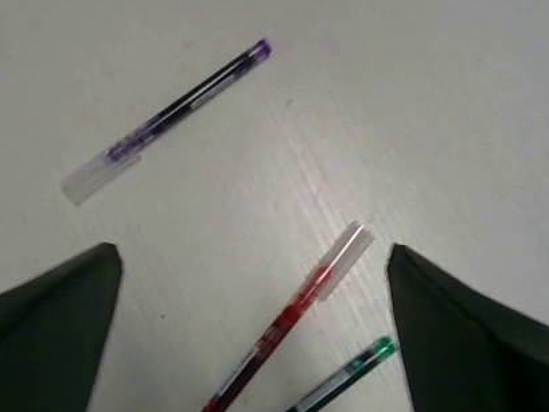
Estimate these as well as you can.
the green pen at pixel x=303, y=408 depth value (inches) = 10.4
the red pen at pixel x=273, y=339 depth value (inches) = 10.6
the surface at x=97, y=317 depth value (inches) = 5.3
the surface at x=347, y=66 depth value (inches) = 12.2
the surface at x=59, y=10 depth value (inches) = 12.5
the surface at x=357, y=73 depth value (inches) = 12.2
